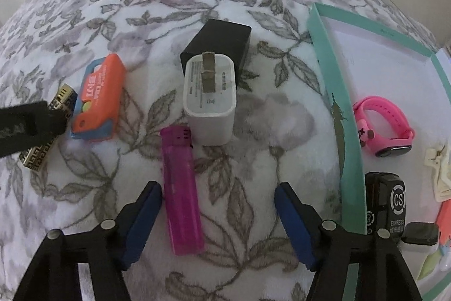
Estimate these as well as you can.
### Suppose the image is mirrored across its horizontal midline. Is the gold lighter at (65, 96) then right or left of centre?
left

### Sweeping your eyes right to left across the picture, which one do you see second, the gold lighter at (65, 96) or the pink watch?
the gold lighter

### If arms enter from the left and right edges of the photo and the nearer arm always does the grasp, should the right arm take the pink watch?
yes

